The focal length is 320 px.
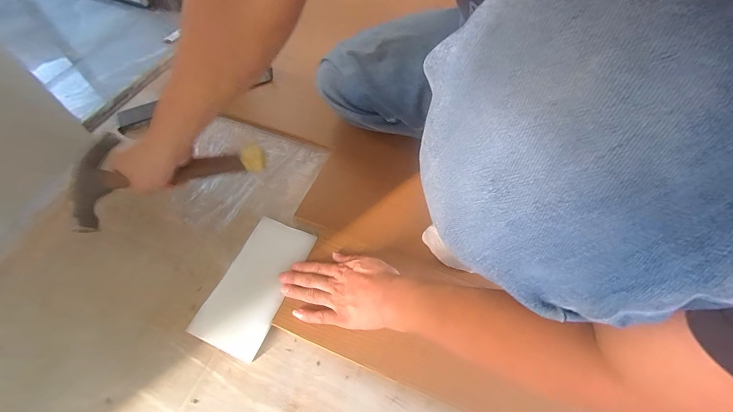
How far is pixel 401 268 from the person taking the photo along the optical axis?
19.77 inches

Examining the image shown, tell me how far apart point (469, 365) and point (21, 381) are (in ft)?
1.945

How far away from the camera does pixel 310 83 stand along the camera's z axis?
1249mm

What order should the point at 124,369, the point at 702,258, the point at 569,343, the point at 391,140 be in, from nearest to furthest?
the point at 702,258 → the point at 569,343 → the point at 124,369 → the point at 391,140

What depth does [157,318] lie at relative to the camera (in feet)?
1.532

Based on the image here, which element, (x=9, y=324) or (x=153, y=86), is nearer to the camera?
(x=9, y=324)

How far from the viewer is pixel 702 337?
0.122 metres

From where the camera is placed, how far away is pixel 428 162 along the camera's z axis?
5.57 inches

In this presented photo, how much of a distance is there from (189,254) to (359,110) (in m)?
0.367

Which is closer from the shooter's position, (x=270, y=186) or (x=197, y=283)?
(x=197, y=283)

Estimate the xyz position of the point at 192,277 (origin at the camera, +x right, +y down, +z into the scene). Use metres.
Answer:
(-0.273, 0.112, 0.499)

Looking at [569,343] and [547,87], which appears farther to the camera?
[569,343]

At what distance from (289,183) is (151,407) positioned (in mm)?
380

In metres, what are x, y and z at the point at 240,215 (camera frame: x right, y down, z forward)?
(-0.218, 0.017, 0.553)

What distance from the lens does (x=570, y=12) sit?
0.292 ft

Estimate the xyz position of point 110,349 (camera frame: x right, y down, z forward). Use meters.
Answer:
(-0.355, 0.200, 0.442)

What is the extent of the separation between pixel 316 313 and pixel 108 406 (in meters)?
0.285

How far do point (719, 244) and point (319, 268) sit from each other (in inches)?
16.49

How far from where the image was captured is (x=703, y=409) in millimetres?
136

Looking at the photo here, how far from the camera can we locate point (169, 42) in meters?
0.839

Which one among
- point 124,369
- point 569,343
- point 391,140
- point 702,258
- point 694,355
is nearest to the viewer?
point 702,258

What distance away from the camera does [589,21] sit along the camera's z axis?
86 millimetres

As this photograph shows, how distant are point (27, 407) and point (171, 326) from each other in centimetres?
17.4
